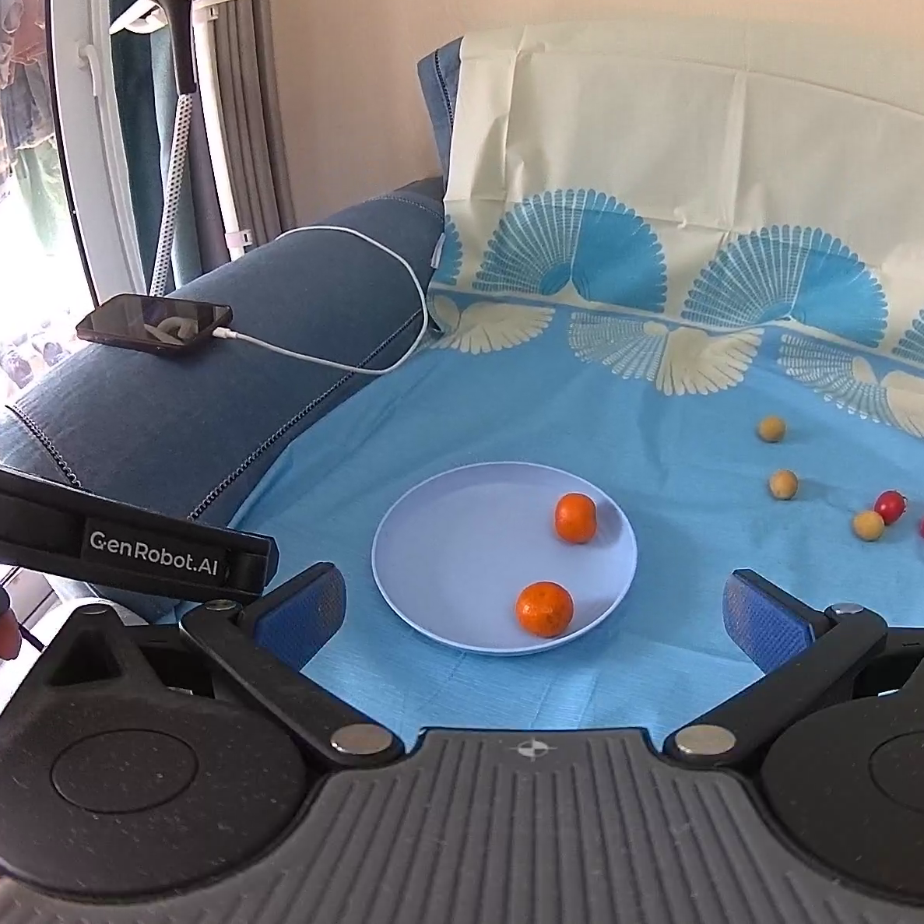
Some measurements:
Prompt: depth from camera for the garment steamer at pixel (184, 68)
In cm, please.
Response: 64.3 centimetres

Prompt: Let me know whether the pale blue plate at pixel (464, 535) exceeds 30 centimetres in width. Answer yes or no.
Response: No

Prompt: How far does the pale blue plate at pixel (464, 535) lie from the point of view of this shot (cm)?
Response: 46.4 centimetres

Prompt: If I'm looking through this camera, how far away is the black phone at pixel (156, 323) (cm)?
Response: 43.4 centimetres

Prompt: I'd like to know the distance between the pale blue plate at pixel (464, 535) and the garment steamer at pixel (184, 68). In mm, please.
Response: 820 millimetres

